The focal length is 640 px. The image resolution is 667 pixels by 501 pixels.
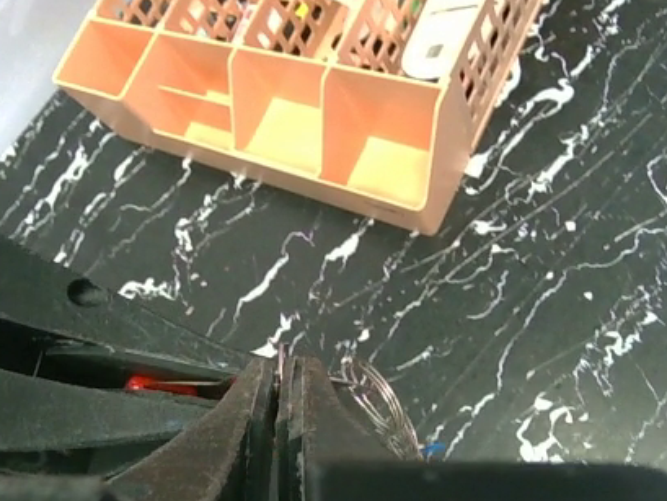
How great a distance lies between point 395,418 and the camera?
404 millimetres

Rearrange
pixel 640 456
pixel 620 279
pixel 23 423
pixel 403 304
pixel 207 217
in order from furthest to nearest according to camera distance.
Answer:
1. pixel 207 217
2. pixel 403 304
3. pixel 620 279
4. pixel 640 456
5. pixel 23 423

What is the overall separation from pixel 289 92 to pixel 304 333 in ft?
0.599

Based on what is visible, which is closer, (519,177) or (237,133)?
(519,177)

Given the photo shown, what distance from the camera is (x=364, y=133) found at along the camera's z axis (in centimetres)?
49.0

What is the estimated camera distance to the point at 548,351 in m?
0.397

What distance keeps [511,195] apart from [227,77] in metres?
0.236

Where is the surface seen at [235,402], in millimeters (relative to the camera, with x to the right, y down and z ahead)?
(-17, 26, 108)

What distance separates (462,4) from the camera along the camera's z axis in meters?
0.469

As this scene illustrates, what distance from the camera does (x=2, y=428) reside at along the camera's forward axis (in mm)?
146

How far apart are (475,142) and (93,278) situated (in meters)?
0.336

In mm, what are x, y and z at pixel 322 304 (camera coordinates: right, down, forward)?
(-8, 39, 464)

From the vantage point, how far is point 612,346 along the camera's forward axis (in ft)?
1.265

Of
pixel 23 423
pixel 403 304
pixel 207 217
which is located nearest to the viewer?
pixel 23 423

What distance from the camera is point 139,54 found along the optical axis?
535mm

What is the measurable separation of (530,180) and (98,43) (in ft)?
1.198

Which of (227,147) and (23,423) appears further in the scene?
(227,147)

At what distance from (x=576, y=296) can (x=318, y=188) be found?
0.626 feet

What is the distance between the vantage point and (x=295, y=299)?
0.473m

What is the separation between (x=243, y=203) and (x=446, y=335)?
0.202m

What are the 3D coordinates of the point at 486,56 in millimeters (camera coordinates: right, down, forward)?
(102, -128, 439)

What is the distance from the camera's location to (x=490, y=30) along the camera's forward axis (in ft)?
1.409

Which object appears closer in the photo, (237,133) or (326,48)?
(237,133)
